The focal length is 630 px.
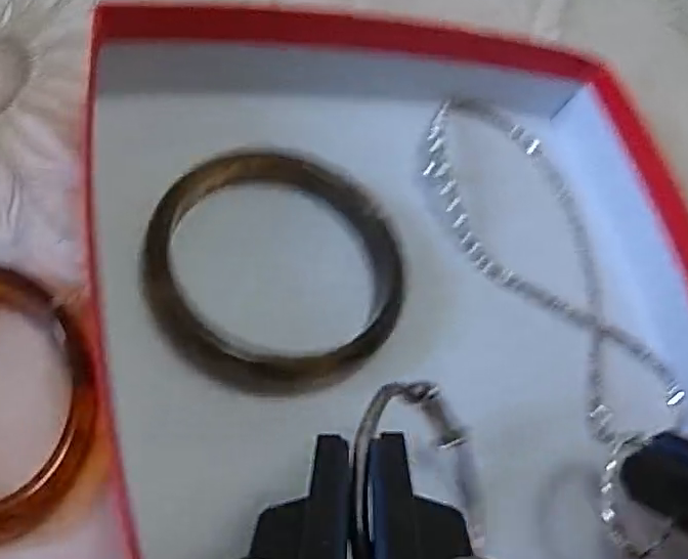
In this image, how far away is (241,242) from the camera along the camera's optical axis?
18.6 cm

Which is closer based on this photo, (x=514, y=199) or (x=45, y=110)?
(x=45, y=110)

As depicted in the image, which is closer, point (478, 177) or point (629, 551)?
point (629, 551)

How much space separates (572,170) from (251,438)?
179mm

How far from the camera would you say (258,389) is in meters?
0.166

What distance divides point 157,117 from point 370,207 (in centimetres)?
7.6

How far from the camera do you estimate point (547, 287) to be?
21.9cm

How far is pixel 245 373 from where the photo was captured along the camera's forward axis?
0.163 meters

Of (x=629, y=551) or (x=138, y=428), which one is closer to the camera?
(x=138, y=428)

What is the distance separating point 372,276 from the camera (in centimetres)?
19.4

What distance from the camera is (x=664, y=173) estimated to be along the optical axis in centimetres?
22.1

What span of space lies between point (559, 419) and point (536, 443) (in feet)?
0.045

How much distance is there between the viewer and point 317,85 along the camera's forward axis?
215 mm

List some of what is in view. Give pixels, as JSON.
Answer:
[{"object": "silver chain", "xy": [532, 253]}, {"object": "thin plain hoop", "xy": [422, 405]}, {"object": "dark bangle", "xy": [272, 287]}]

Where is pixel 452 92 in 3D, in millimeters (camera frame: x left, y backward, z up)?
(-42, -236, 73)

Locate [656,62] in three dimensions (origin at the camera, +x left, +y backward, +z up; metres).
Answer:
(-0.180, -0.317, 0.126)

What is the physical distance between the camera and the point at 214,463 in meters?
0.152

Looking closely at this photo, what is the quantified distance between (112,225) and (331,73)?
93 mm
